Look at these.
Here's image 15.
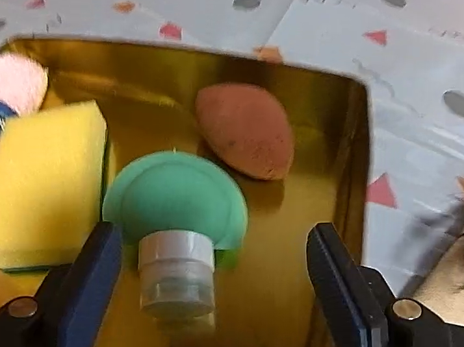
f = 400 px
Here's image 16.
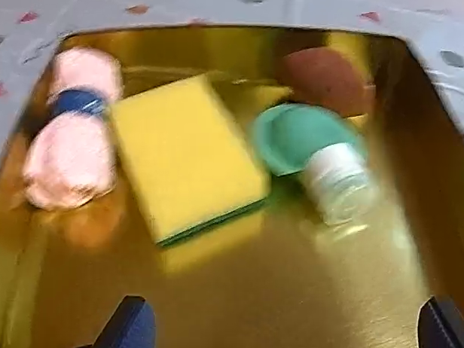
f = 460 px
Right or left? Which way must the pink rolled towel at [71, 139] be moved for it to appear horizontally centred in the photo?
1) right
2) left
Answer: 1)
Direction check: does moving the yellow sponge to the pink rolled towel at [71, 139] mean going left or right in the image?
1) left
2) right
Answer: 1)
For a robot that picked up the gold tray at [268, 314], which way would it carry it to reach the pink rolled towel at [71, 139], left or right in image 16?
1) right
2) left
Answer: 2)
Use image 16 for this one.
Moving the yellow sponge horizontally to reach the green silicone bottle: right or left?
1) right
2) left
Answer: 1)
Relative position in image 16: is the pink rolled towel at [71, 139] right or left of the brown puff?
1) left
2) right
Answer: 1)
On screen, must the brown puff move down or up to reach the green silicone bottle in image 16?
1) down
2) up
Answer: 1)
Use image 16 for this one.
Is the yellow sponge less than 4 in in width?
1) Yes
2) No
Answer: 1)
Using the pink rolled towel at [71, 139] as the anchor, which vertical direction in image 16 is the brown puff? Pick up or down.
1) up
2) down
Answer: 1)
